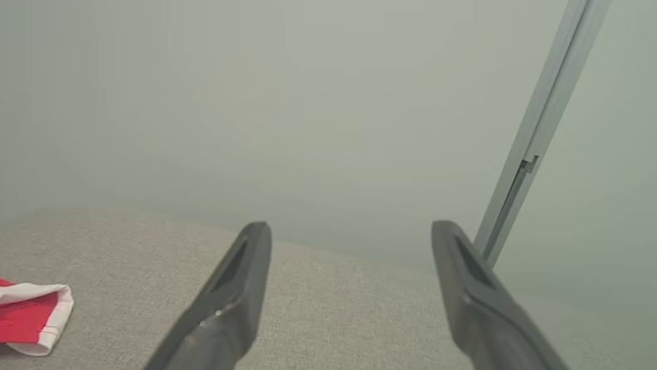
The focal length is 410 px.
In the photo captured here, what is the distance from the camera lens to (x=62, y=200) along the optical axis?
0.747 m

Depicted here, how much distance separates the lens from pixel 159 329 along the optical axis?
0.291 metres

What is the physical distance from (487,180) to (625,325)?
327mm

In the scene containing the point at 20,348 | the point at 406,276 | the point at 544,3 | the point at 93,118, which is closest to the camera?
the point at 20,348

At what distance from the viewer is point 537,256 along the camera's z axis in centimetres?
77.4

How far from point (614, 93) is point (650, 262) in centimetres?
36.9

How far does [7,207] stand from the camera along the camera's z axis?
0.760 meters

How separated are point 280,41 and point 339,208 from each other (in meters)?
0.297

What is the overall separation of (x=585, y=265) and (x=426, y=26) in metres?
0.565

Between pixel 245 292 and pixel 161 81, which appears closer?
pixel 245 292

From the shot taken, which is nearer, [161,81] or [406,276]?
[406,276]

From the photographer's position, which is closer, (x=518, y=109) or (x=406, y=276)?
(x=406, y=276)

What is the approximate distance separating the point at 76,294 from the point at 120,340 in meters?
0.067

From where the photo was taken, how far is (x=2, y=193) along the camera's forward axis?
753mm

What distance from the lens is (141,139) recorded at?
71.0 centimetres

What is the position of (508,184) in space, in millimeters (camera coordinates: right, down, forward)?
(333, -1, 730)

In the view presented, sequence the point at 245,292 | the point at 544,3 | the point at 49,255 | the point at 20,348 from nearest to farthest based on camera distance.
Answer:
the point at 245,292, the point at 20,348, the point at 49,255, the point at 544,3

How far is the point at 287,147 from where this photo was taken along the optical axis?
70.8 centimetres

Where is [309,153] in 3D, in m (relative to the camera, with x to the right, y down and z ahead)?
(-0.034, -0.053, 0.711)

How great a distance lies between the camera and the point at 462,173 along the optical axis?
71.9 centimetres

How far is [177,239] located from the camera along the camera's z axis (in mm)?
432

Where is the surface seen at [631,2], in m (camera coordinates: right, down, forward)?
(0.494, -0.301, 0.629)

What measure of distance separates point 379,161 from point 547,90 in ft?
1.028
